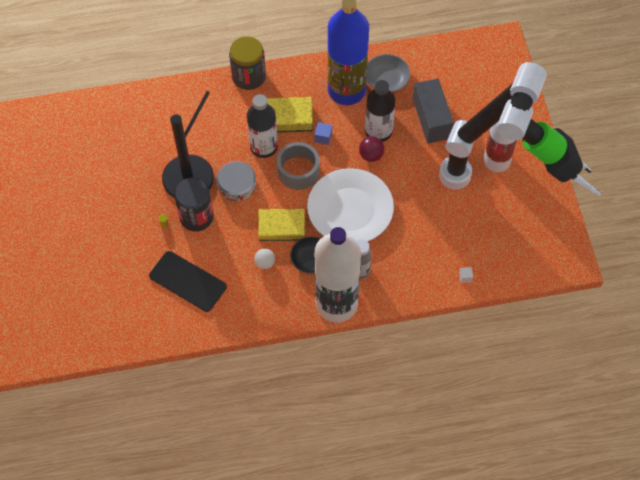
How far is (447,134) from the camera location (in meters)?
2.617

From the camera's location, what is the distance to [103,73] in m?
3.699

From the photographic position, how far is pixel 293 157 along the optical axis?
261.9cm

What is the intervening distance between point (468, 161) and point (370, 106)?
24.8 centimetres

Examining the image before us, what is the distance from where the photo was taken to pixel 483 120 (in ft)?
7.667

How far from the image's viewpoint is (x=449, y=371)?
127.72 inches

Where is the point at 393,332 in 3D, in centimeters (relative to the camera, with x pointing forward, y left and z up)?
(329.7, -20.4, -25.7)

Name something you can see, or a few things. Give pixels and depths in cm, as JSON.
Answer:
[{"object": "bowl", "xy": [388, 71], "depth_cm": 271.8}, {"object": "block", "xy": [432, 110], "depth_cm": 259.5}]

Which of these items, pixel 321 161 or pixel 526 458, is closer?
pixel 321 161

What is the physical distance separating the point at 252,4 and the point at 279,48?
195 mm

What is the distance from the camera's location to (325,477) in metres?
3.112

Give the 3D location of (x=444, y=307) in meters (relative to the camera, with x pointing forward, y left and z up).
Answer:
(2.453, -0.258, -0.140)

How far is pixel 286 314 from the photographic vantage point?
2448 mm

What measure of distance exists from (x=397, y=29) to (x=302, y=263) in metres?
1.489

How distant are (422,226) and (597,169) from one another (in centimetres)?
117.8

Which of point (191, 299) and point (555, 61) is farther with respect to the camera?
point (555, 61)

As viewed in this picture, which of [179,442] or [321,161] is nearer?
[321,161]

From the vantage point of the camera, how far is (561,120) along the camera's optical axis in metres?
3.611
